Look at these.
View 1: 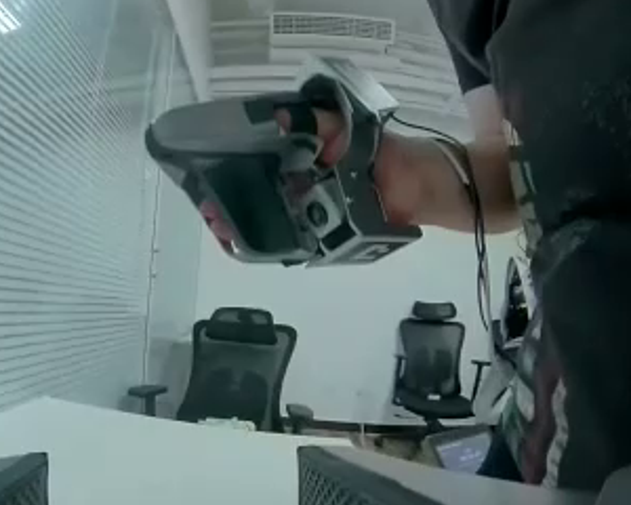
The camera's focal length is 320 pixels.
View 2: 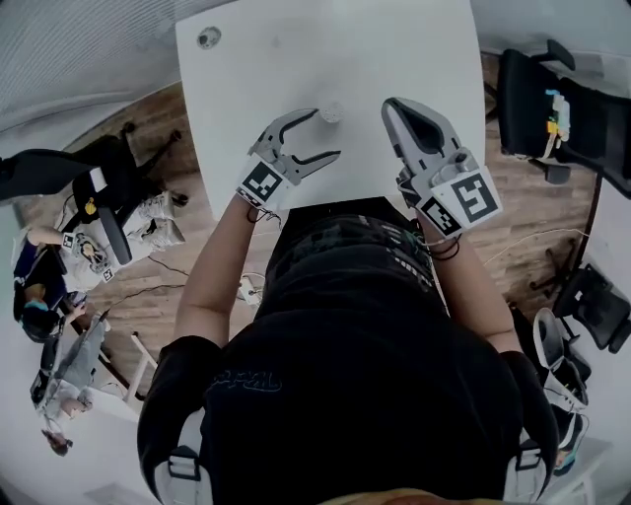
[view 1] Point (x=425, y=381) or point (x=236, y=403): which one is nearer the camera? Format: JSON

{"answer": "point (x=236, y=403)"}

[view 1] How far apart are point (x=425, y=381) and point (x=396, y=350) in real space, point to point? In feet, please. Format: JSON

{"answer_ft": 1.1}

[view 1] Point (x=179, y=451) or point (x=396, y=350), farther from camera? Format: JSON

{"answer": "point (x=396, y=350)"}

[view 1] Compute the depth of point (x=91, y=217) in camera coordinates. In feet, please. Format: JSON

{"answer_ft": 2.2}

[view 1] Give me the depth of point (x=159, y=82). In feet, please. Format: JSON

{"answer_ft": 3.7}

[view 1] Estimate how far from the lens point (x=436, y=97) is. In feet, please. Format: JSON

{"answer_ft": 8.5}

